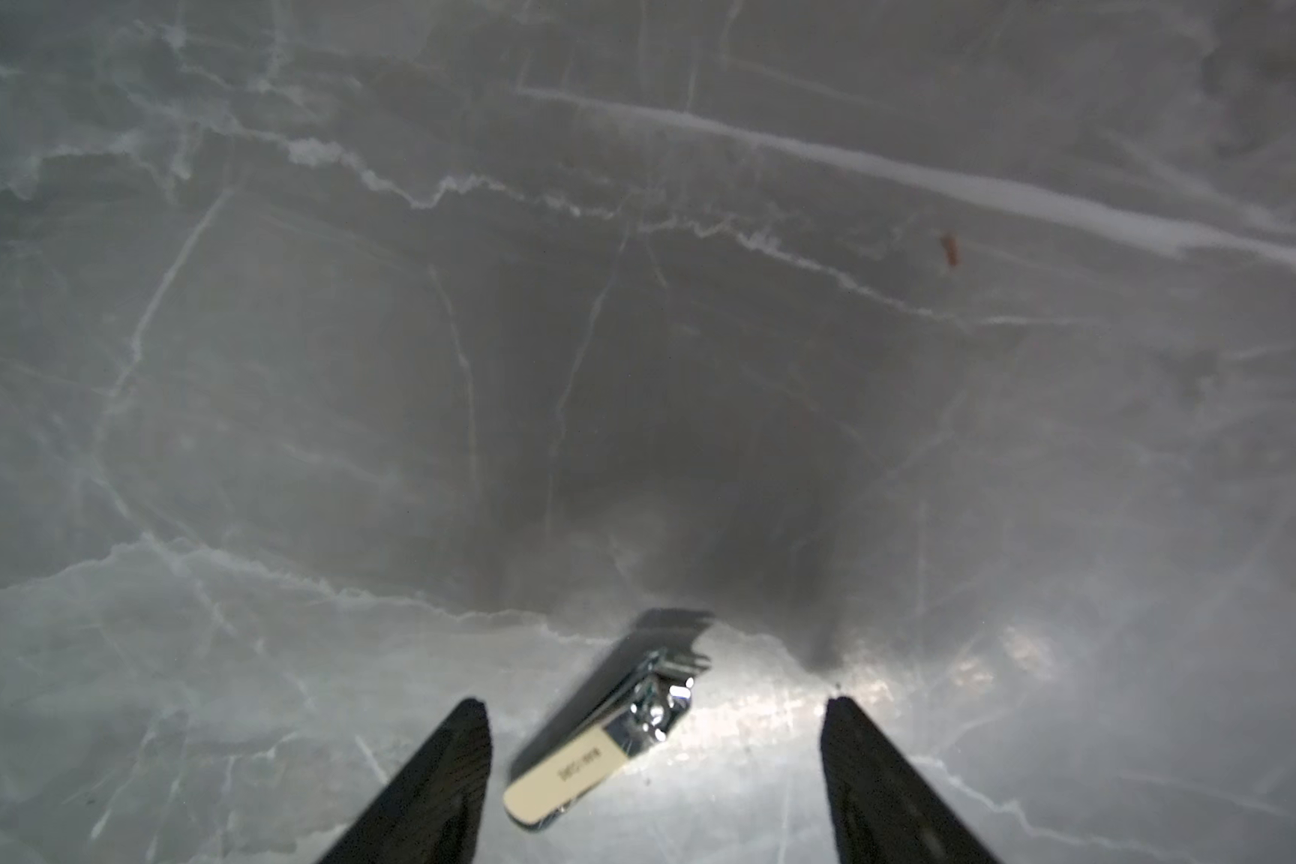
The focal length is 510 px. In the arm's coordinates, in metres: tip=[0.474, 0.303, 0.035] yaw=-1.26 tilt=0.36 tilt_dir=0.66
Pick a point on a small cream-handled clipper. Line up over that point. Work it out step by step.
Small cream-handled clipper: at (603, 748)
Spot straight below the gripper: (642, 674)
Offset right in the image ≈ -0.008 m
Offset up in the image ≈ -0.016 m
Image right, in the arm's axes = (cos(yaw), sin(yaw)) = (cos(-1.26), sin(-1.26)) = (0.306, -0.952)
Image up, in the arm's axes = (-sin(yaw), cos(yaw)) = (0.952, 0.306)
Move = offset right · image right + offset up · image up = -0.008 · (0.306, -0.952) + (-0.016) · (0.952, 0.306) = (-0.018, 0.003) m
Target = tip + move = (0.474, 0.303) + (-0.018, 0.003) = (0.456, 0.306) m
Distance to move = √((-0.018)² + 0.003²) = 0.018 m
Lined up already (within 0.02 m)? 0.018 < 0.02, so yes
